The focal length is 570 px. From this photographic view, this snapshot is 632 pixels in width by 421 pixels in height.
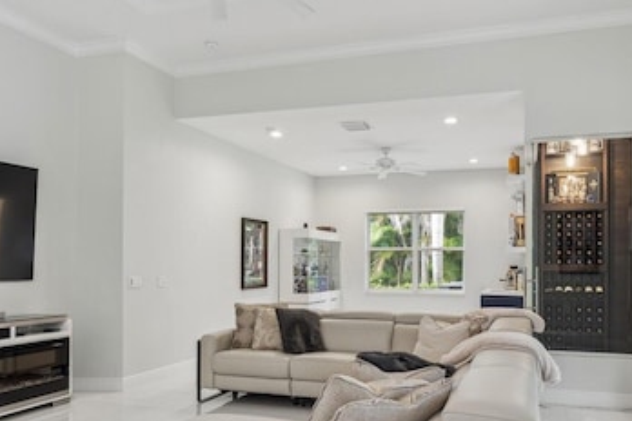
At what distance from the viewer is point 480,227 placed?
9.53m

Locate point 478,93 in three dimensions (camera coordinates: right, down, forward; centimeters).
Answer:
(151, -107, 519)

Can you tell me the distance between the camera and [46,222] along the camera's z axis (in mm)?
5589

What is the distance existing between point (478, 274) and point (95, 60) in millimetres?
6638

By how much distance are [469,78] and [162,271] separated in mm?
3716

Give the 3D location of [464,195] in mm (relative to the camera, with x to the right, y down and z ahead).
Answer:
(2599, -258, 9718)

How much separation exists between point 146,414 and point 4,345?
3.96ft

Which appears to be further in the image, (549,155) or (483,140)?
(483,140)

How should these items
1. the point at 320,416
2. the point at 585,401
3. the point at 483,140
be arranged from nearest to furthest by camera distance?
1. the point at 320,416
2. the point at 585,401
3. the point at 483,140

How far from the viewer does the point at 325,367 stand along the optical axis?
4.69 meters

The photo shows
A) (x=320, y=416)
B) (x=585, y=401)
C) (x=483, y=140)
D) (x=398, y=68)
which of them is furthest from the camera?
(x=483, y=140)

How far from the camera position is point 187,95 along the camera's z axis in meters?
6.47

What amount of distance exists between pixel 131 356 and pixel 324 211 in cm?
559

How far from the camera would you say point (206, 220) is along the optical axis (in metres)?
7.13

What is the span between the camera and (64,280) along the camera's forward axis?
572 centimetres

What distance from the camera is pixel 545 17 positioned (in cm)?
488

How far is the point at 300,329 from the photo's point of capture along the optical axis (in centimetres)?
513

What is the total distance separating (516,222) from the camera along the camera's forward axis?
7.60 metres

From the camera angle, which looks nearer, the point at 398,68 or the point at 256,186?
the point at 398,68

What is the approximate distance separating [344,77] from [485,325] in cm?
283

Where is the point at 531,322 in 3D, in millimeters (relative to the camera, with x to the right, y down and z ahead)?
(1679, 869, 4217)

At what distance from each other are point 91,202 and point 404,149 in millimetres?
4350

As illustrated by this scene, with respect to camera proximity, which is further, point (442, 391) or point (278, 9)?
point (278, 9)
